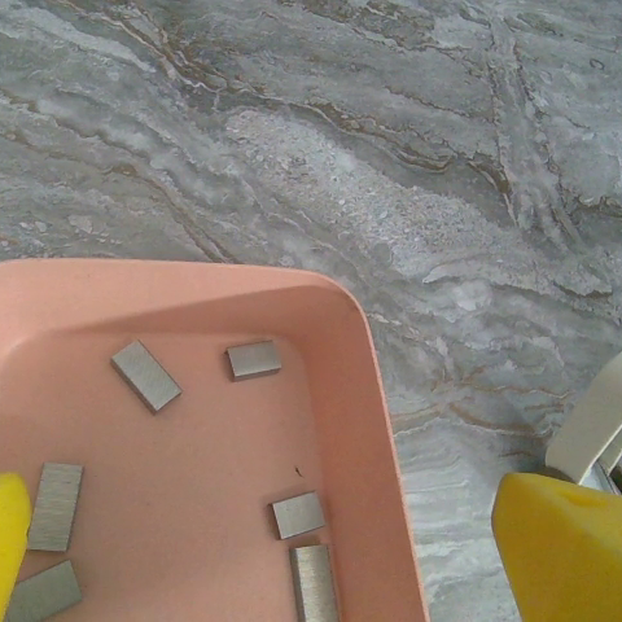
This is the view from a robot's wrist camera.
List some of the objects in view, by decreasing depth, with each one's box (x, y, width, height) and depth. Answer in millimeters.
- gray metal block: [227, 341, 54, 40], 198 mm
- gray metal block: [111, 341, 70, 71], 185 mm
- gray metal block: [272, 491, 53, 48], 179 mm
- gray metal block: [290, 546, 50, 76], 173 mm
- gray metal block: [27, 463, 56, 89], 161 mm
- gray metal block: [4, 560, 78, 62], 154 mm

